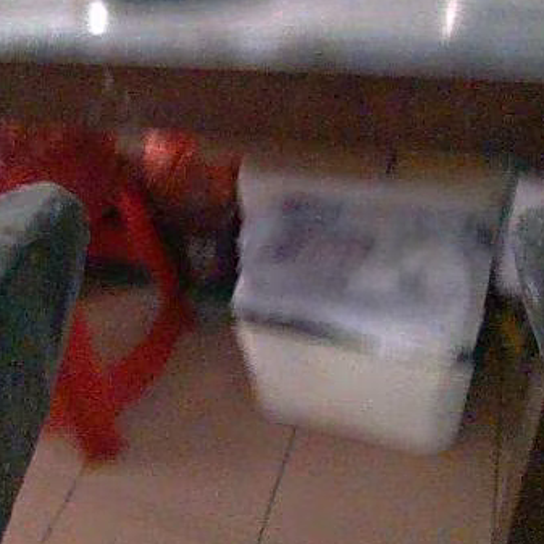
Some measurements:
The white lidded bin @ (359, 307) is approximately 12.4 inches in width.
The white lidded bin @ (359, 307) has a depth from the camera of 32.0 inches.
